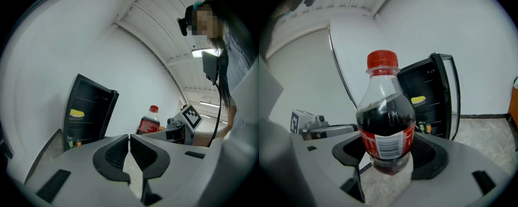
Is point (435, 49) more in the foreground than the bottle located at (385, 119)? True or false? Answer: false
Compute the norm of the vector from the bottle located at (385, 119) to point (426, 88). Answer in metres. Number only. Answer: 0.789
Point (424, 121) is how far from the camera? Answer in metres. Number only. Answer: 0.870
how far away is point (330, 106) from the camera in this shot
Answer in metres. Number only. Answer: 0.722
So which is further, point (352, 80) or point (352, 115)? Answer: point (352, 115)
Who's closer to the camera, point (420, 131) or point (426, 88)? Answer: point (426, 88)
